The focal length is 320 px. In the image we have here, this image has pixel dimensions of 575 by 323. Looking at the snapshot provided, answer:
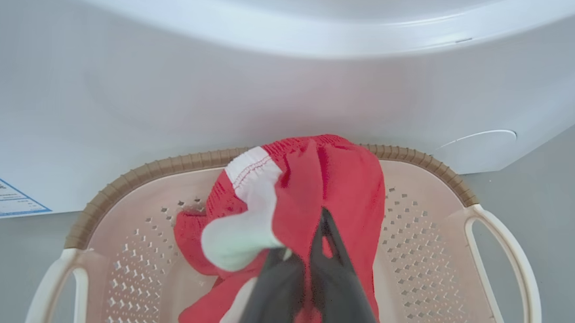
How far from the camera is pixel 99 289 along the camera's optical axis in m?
0.226

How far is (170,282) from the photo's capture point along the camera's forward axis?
28.3 centimetres

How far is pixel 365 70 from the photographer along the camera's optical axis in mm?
204

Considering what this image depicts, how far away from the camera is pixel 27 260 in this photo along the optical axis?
0.995ft

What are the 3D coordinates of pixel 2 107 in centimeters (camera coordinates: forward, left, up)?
(17.7, 15.1, 2.9)

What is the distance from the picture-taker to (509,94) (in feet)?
0.870

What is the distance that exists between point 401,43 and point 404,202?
14.6 cm

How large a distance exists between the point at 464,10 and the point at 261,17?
0.122 metres

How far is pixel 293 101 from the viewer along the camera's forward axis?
22.1 cm

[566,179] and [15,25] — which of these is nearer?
[15,25]

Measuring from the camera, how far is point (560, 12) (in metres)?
0.181

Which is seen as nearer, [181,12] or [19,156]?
[181,12]

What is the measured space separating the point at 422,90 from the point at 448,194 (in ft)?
0.279

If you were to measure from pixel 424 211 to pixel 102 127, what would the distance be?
24.9cm

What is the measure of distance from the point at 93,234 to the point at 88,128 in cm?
6.7

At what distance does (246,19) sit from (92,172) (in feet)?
0.578

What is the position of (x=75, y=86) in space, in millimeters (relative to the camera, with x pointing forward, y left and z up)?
(173, 110, 39)

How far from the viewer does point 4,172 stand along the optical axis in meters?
0.235

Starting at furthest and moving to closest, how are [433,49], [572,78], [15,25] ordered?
[572,78] > [433,49] > [15,25]

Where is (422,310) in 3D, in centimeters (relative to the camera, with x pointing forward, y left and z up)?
(27.8, -11.9, -13.2)

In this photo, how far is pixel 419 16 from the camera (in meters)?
0.187

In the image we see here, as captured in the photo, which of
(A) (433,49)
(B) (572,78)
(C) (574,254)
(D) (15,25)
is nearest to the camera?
(D) (15,25)
